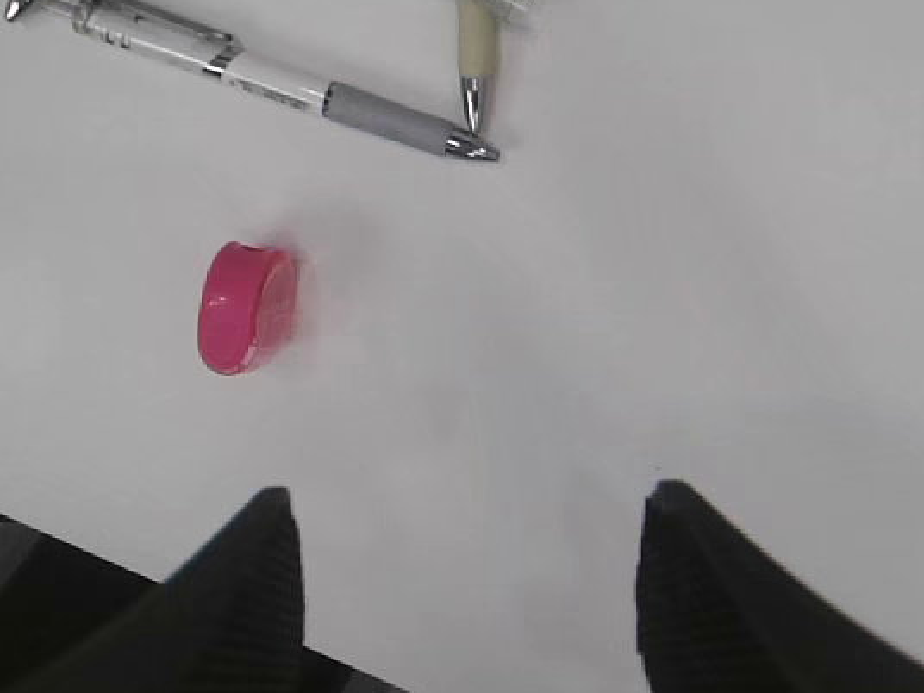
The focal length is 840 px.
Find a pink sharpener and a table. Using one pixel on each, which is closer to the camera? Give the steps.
Pink sharpener: at (249, 307), depth ≈ 25.6 cm
Table: at (459, 518), depth ≈ 30.1 cm
Compare the depths: 25.6 < 30.1
Closer: pink sharpener
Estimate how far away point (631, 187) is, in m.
0.267
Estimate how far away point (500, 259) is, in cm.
27.8
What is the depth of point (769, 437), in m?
0.279
